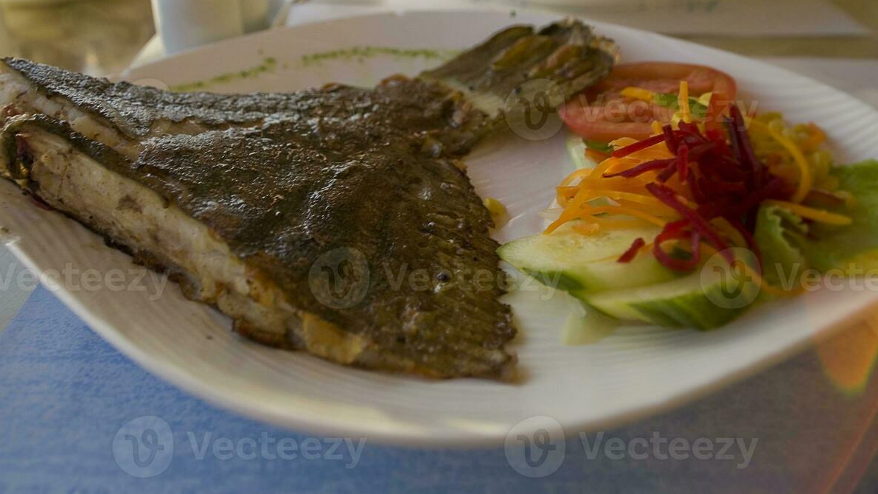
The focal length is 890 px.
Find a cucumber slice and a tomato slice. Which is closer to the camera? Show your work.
Cucumber slice: at (686, 297), depth ≈ 25.2 cm
Tomato slice: at (641, 114), depth ≈ 34.8 cm
Comparison: 25.2 < 34.8
Answer: cucumber slice
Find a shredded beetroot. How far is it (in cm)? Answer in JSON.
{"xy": [706, 186], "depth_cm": 28.3}
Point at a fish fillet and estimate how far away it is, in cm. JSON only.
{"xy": [293, 195], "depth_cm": 28.7}
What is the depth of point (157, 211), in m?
0.276
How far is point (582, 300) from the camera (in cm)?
26.8
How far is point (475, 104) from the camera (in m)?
0.376
